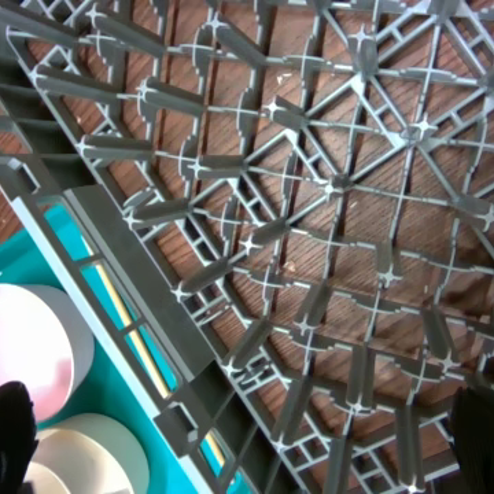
Does the TCP fall short of the teal tray @ [14, 265] after 700 millimetres along its heading? Return a boolean.
false
Which side would I find the pink bowl @ [25, 340] on relative to my fingers, left or right?
left
How far do the fingertips need to slide left or right to match up with the teal tray @ [14, 265] in millimetres? No need to be exact. Say it as you would aloud.
left: two hundred fifteen millimetres
